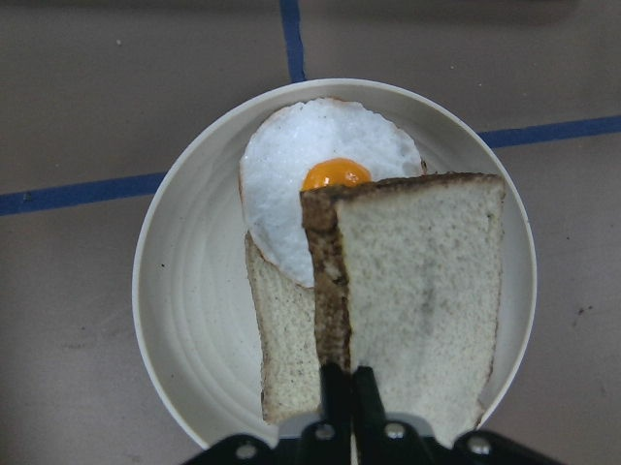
- farther target (the surface at (51,232), the surface at (478,52)): surface at (478,52)
- 3D distance between the surface at (107,264) and the surface at (478,52) (mm): 229
- the surface at (369,222) ↔ the surface at (51,232) distance (mm): 158
